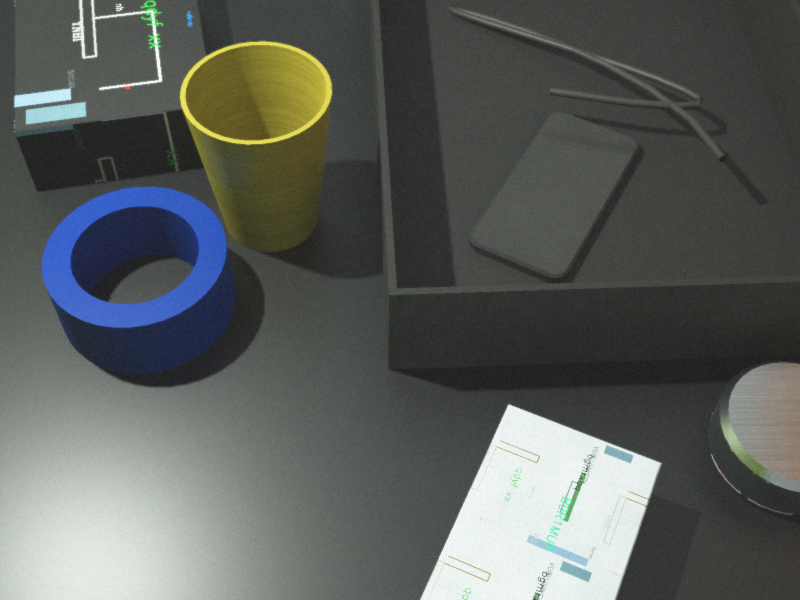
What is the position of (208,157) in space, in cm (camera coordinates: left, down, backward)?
(11.4, -8.5, -62.0)

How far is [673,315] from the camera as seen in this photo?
1.987 ft

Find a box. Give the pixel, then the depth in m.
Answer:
(104, 88), 0.698 m

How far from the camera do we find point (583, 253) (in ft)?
2.26

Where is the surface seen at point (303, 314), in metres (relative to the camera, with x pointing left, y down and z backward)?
(0.061, 0.009, -0.659)

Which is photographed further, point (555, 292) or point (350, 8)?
point (350, 8)

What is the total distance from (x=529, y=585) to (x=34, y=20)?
0.52m

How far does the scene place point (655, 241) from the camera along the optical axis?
27.41 inches

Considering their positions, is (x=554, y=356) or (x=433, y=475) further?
(x=554, y=356)

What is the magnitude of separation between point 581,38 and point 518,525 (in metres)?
0.44

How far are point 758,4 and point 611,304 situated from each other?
34.1cm

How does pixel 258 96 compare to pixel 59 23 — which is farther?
pixel 59 23

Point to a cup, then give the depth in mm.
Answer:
(261,107), 677 mm

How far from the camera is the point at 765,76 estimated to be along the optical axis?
788 millimetres

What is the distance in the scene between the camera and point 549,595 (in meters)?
0.51

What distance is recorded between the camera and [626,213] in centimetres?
71.1

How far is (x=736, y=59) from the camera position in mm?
808

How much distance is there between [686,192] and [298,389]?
1.001ft

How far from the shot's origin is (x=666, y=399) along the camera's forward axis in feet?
2.05
